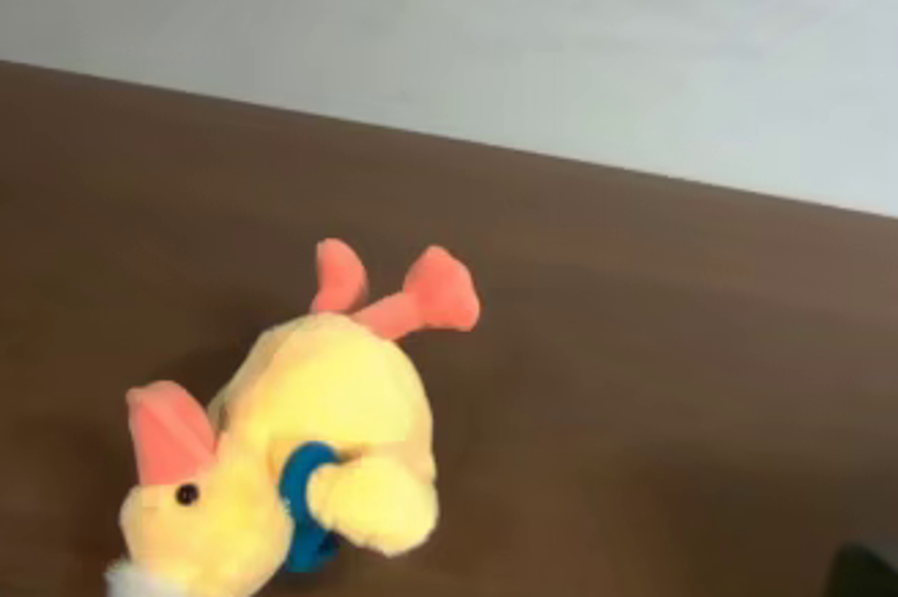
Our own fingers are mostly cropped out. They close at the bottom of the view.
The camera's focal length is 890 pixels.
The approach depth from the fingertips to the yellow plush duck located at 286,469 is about 14cm.
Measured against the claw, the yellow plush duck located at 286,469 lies left.
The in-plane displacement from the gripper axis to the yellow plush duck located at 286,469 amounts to 4cm left and 10cm down.
